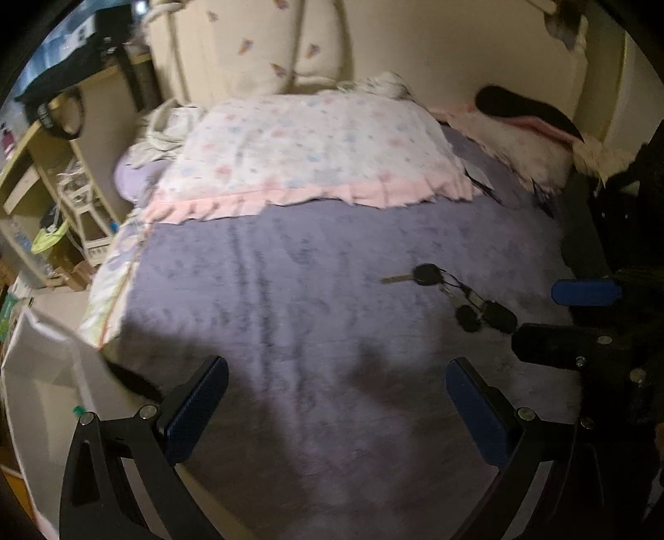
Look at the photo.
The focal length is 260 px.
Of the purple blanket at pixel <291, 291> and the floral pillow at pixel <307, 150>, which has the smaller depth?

The closer one is the purple blanket.

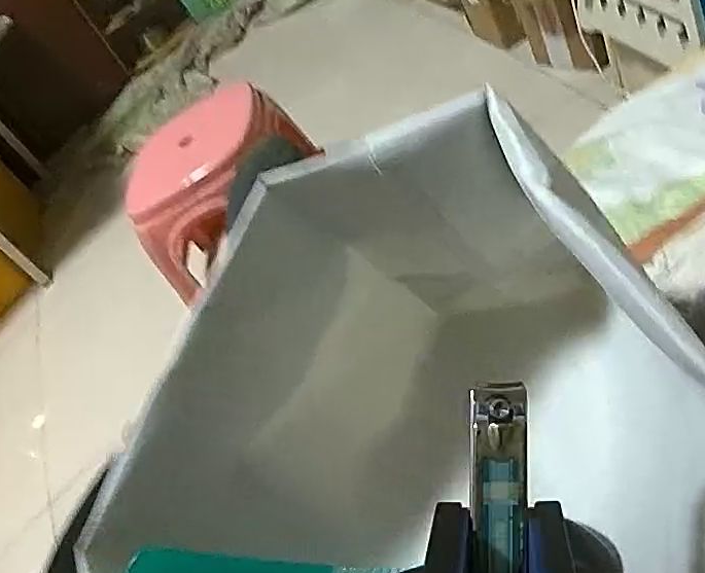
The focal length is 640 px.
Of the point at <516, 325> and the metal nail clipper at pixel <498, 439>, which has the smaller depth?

The closer one is the metal nail clipper at pixel <498, 439>.

